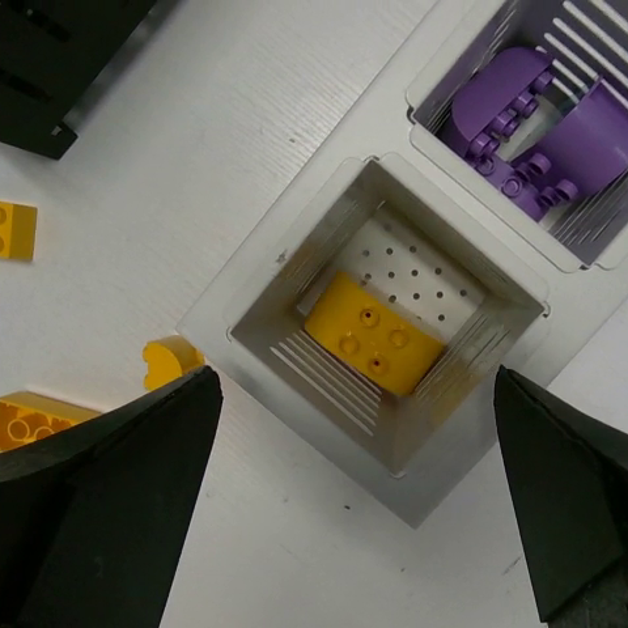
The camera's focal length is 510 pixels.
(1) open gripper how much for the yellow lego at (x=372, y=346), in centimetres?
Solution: 3.2 cm wide.
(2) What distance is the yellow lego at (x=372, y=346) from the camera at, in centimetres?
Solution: About 23.5 cm.
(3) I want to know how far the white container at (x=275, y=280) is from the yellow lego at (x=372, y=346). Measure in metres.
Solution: They're about 0.076 m apart.
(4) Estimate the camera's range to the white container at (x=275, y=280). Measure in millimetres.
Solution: Somewhere near 171 mm.
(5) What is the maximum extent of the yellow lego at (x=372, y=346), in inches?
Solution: About 2.4 in, I think.
